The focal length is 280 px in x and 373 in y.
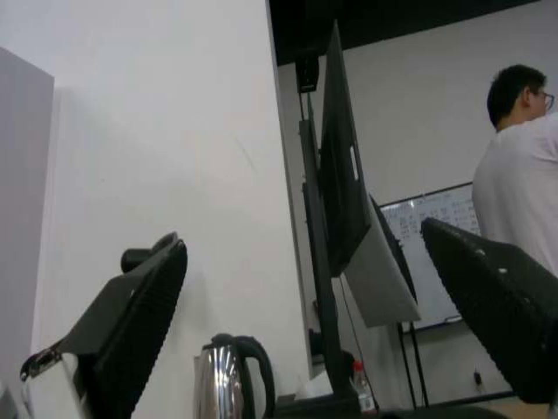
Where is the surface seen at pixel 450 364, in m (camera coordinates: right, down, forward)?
(1.582, 1.060, 2.592)

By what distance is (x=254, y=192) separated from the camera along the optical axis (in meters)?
0.942

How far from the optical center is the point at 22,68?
97.7 cm

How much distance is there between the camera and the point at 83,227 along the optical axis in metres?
0.972

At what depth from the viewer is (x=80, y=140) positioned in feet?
3.419

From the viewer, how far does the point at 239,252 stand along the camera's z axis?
35.66 inches

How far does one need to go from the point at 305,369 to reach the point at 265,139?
0.562m

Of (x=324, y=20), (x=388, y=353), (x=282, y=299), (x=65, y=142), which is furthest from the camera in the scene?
(x=324, y=20)

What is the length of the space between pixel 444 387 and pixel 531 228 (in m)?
2.030

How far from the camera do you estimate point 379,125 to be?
3406 mm

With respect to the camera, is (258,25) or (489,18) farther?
(489,18)

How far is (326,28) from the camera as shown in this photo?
136.12 inches

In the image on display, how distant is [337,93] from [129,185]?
757mm

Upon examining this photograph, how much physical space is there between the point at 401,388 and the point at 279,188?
2.418 metres

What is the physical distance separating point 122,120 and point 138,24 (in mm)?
321

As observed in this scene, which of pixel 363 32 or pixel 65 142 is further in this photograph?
pixel 363 32

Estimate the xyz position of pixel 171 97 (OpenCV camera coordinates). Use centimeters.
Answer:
(-39.9, -31.5, 104.3)

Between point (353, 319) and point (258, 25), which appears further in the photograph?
point (353, 319)

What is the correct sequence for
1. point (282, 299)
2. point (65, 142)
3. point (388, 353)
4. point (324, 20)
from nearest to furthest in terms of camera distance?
point (282, 299) < point (65, 142) < point (388, 353) < point (324, 20)

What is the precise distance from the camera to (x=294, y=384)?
806 mm

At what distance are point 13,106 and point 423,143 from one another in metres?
3.514

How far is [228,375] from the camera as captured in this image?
2.345ft

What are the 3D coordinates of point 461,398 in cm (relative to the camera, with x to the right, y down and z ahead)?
(163.8, 126.3, 252.7)
